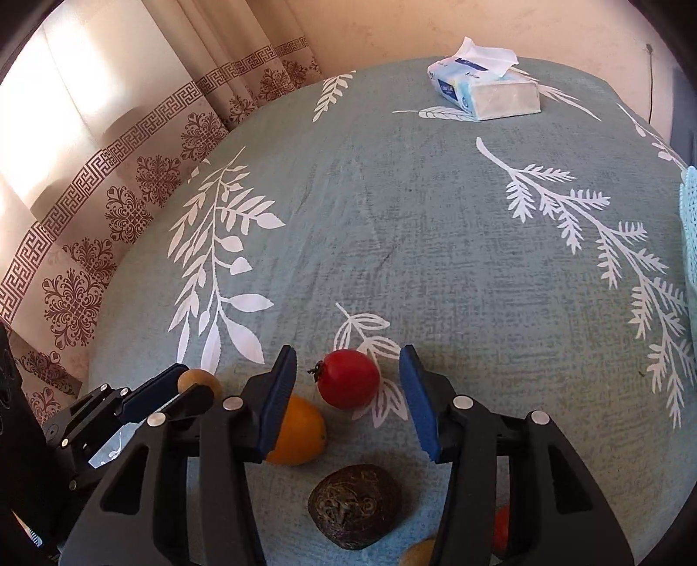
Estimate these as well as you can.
Between the dark fruit at column 354, row 505 and the red fruit at column 348, row 378, the one more in the foreground is the dark fruit.
The red fruit at column 348, row 378 measures 2.9 centimetres across.
